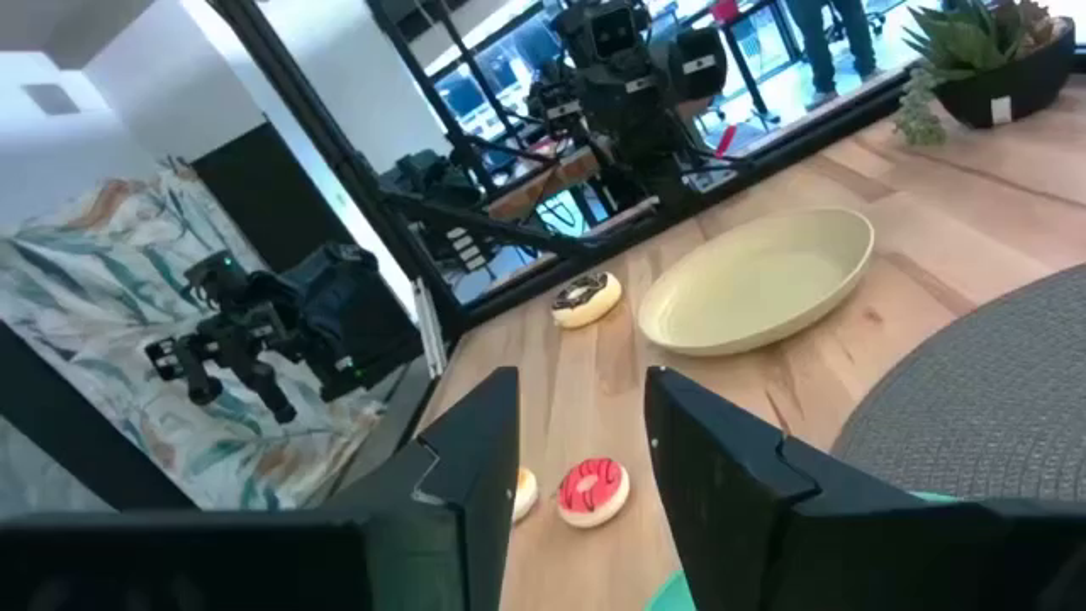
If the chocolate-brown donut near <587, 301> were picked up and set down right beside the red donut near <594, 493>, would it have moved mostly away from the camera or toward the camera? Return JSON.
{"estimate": "toward the camera"}
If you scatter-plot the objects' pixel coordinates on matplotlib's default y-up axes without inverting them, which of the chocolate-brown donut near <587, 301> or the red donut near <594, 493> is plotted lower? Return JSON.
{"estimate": "the chocolate-brown donut"}
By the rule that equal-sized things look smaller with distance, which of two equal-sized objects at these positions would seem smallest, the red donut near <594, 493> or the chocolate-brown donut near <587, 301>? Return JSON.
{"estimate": "the chocolate-brown donut"}
